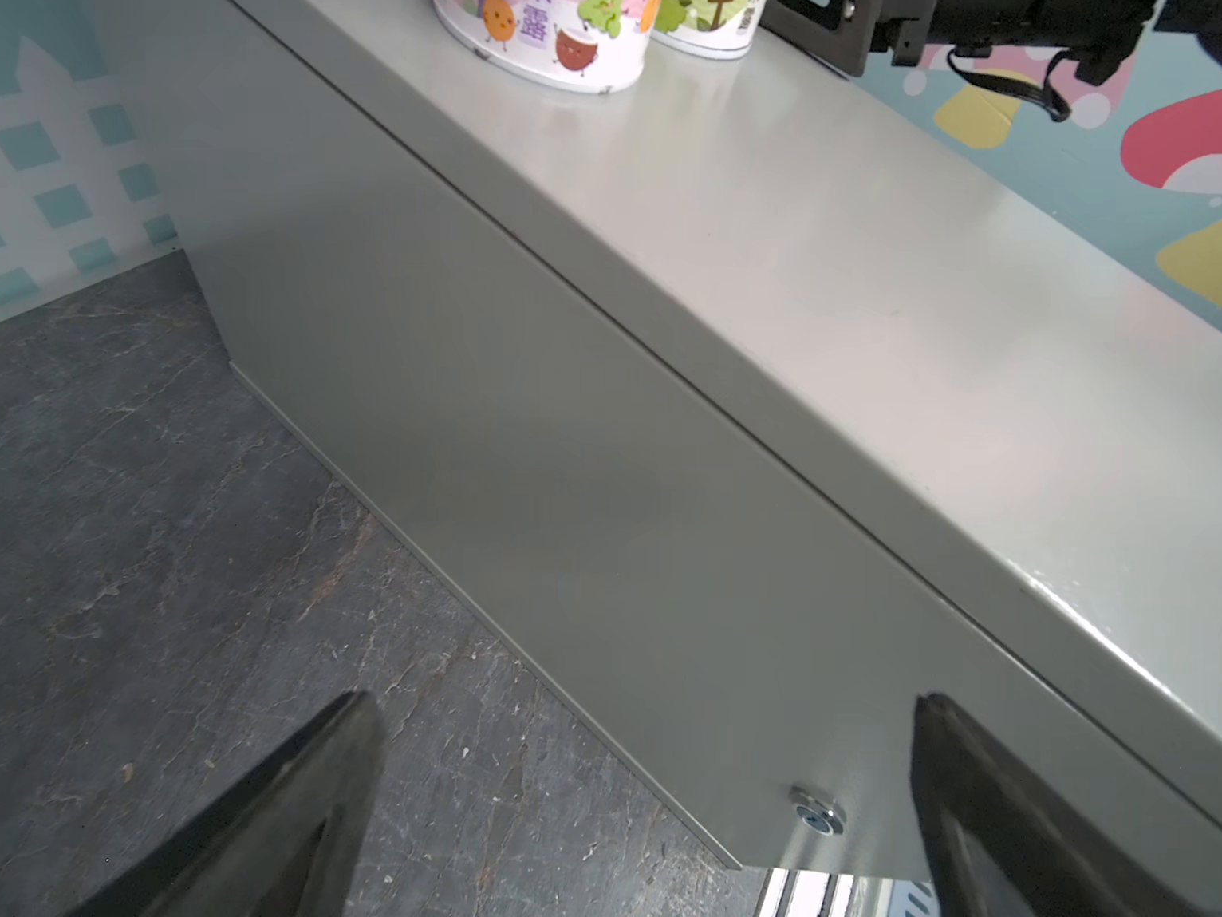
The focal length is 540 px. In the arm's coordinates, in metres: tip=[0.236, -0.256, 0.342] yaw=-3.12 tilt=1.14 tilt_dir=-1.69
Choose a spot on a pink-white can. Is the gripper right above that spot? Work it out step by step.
Pink-white can: pixel (553, 17)
Going straight down, the gripper lands at: (490, 824)
Error right in the picture ≈ -0.036 m (measured in the arm's xy plane; from this camera angle, the point appears right of the landing spot)
Error up in the picture ≈ 0.170 m
Picture right, in the arm's axes = (cos(yaw), sin(yaw)) = (cos(-3.12), sin(-3.12)) = (-1.000, -0.022)
Picture up, in the arm's axes = (-sin(yaw), cos(yaw)) = (0.022, -1.000)
Move = error right × picture right + error up × picture up = -0.036 × (-1.000, -0.022) + 0.170 × (0.022, -1.000) = (0.040, -0.169) m
New position = tip + move = (0.236, -0.256) + (0.040, -0.169) = (0.276, -0.425) m
Length of the move = √(0.040² + (-0.169)²) = 0.174 m
Lined up (within 0.02 m)? 0.174 ≥ 0.02, so no
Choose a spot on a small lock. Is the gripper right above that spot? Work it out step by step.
Small lock: pixel (817, 814)
Going straight down, the gripper lands at: (490, 824)
Error right in the picture ≈ 0.132 m
Error up in the picture ≈ -0.003 m
Picture right, in the arm's axes = (cos(yaw), sin(yaw)) = (cos(-3.12), sin(-3.12)) = (-1.000, -0.022)
Picture up, in the arm's axes = (-sin(yaw), cos(yaw)) = (0.022, -1.000)
Move = error right × picture right + error up × picture up = 0.132 × (-1.000, -0.022) + (-0.003) × (0.022, -1.000) = (-0.132, 0.000) m
New position = tip + move = (0.236, -0.256) + (-0.132, 0.000) = (0.104, -0.256) m
Length of the move = √((-0.132)² + 0.000²) = 0.132 m
Lined up (within 0.02 m)? 0.132 ≥ 0.02, so no
